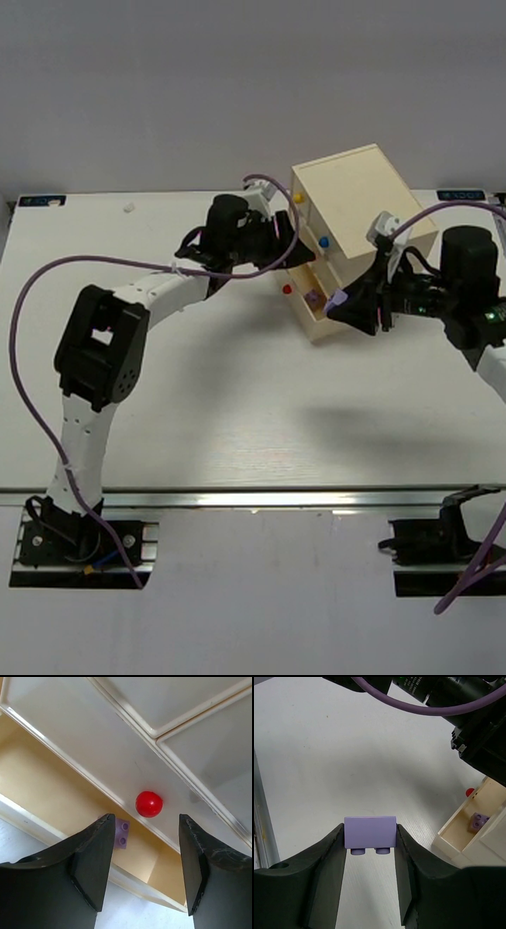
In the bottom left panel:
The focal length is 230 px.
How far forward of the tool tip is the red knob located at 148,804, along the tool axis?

1.0 centimeters.

